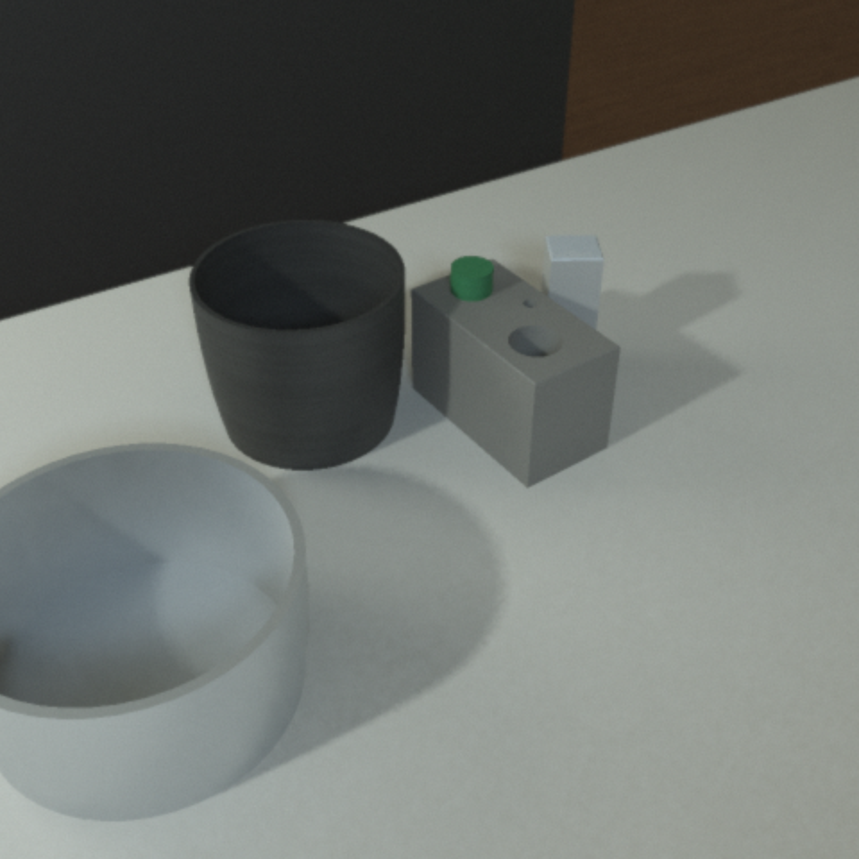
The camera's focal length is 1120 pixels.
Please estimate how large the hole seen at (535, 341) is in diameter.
Approx. 2.0 cm
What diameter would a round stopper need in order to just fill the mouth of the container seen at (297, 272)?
Approx. 7.3 cm
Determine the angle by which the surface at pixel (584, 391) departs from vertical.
Approx. 0 deg
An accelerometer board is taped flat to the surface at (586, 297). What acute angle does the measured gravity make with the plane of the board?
Approx. 0 deg
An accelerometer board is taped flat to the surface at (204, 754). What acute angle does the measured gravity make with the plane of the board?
Approx. 5 deg
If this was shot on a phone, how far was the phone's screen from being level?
Approx. 51 deg
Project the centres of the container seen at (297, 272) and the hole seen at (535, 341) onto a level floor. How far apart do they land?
Approx. 8.7 cm
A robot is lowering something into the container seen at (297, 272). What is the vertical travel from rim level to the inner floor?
Approx. 6.3 cm
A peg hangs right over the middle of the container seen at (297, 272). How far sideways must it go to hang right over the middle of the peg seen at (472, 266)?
Approx. 6.5 cm
